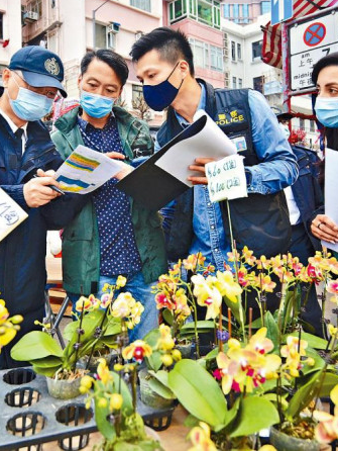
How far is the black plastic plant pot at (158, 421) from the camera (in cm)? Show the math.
Edges: (144, 422), (172, 417)
True span ≈ 6.6 cm
Span in pixels = √((172 - 144)² + (422 - 417)²) = 28 px
Focal length ≈ 380 px
Distance = focal length · true span / span in pixels = 380 · 6.6 / 28 = 89.6 cm
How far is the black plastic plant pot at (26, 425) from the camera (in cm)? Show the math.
Edges: (6, 428), (46, 420)
True span ≈ 9.0 cm
Span in pixels = √((46 - 6)² + (428 - 420)²) = 41 px
Distance = focal length · true span / span in pixels = 380 · 9.0 / 41 = 83.4 cm
